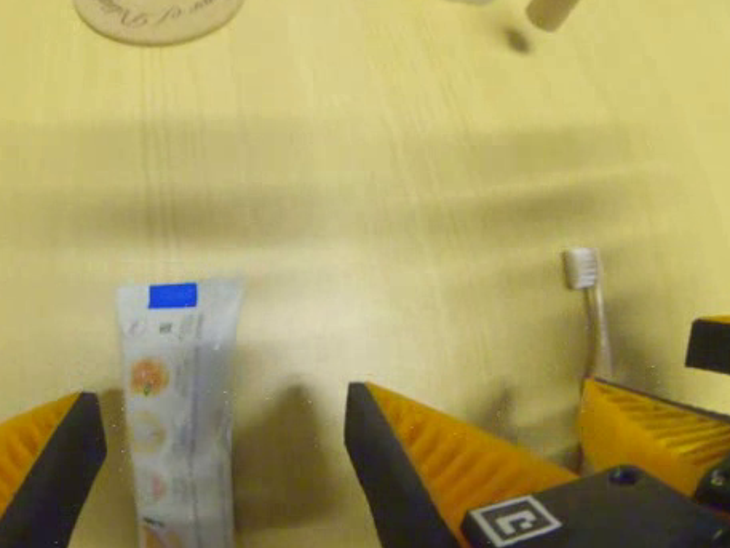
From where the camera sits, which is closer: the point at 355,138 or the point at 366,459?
the point at 366,459

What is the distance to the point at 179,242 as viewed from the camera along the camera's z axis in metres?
0.185

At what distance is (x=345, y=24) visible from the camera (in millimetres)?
231

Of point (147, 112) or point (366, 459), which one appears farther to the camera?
point (147, 112)

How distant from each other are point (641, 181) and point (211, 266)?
0.243m

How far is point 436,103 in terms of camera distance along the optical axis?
0.772 feet

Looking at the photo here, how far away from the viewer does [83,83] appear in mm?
183

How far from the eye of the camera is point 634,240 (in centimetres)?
25.6

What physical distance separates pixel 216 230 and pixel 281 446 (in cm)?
9.8

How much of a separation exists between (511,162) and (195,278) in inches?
6.30

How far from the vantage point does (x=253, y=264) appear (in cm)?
19.2

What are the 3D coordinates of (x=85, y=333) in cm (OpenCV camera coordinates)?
(-9.9, 2.9, 16.7)

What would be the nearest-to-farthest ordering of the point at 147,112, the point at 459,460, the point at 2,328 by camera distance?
the point at 459,460
the point at 2,328
the point at 147,112

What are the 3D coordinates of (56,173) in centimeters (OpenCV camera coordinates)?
(-12.2, -4.2, 17.3)

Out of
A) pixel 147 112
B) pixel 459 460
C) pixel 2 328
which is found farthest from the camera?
pixel 147 112

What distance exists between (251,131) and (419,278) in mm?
99

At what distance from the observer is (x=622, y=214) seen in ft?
0.842

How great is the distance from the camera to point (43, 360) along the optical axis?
0.524ft

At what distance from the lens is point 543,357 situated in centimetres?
22.5

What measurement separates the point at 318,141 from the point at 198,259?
7.7 centimetres

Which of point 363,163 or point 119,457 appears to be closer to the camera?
point 119,457

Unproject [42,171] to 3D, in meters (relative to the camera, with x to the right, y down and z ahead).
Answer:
(-0.128, -0.043, 0.171)

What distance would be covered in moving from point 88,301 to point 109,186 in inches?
2.09
